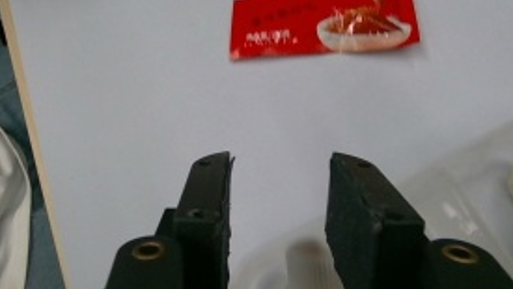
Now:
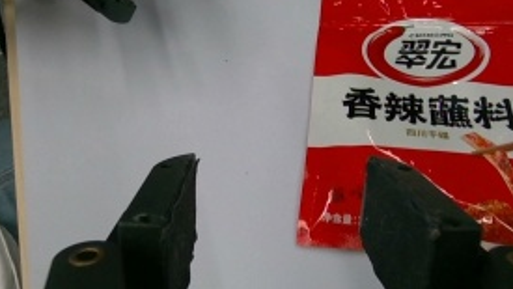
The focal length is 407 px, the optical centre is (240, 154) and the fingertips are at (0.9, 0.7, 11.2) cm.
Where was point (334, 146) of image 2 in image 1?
out of view
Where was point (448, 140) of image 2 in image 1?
out of view
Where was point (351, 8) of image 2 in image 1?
out of view
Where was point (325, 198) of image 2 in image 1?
[248, 28]
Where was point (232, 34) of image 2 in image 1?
out of view
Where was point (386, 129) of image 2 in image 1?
out of view
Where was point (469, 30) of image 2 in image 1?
out of view
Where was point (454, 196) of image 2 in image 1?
[335, 8]
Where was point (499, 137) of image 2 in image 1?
out of view
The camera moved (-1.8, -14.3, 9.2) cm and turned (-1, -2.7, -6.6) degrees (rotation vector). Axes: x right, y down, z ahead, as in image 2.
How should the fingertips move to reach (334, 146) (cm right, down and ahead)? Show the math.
Same point in image 1: out of view, so can't triangulate
Estimated depth ≈ 27.1 cm
Right of the camera = (x - centre x) × depth / focal length = (334 - 240) × 27.1 / 407 = 6.3 cm
Down from the camera = (y - centre y) × depth / focal length = (146 - 154) × 27.1 / 407 = -0.5 cm
From the fingertips = (right, down, depth) - fingertips = (6.3, -0.5, 27.1) - (0.9, 0.7, 11.2) = (5.4, -1.2, 15.9) cm
Between the fingers? no
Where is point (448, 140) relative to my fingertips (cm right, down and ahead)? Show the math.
Same point in image 1: out of view, so can't triangulate
Estimated depth ≈ 25.8 cm
Right of the camera = (x - centre x) × depth / focal length = (448 - 240) × 25.8 / 407 = 13.2 cm
Down from the camera = (y - centre y) × depth / focal length = (140 - 154) × 25.8 / 407 = -0.9 cm
From the fingertips = (right, down, depth) - fingertips = (13.2, -0.9, 25.8) - (0.9, 0.7, 11.2) = (12.3, -1.6, 14.6) cm
Between the fingers? no
